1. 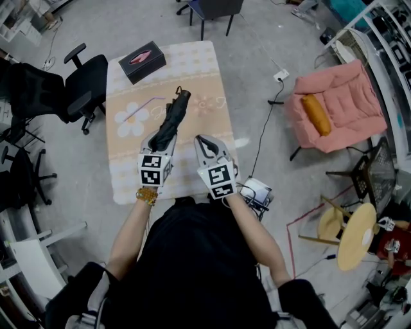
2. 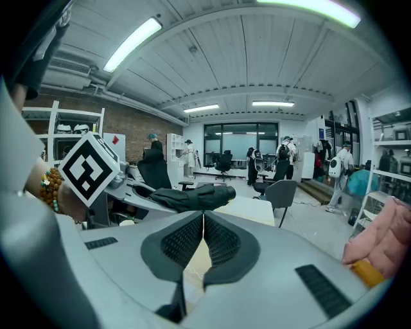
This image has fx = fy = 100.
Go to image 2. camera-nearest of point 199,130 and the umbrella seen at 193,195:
umbrella seen at 193,195
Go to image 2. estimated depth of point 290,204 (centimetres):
102
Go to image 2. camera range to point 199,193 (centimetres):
23
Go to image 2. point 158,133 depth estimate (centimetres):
370
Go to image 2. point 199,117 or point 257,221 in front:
point 257,221
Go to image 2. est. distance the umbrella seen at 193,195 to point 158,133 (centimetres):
419
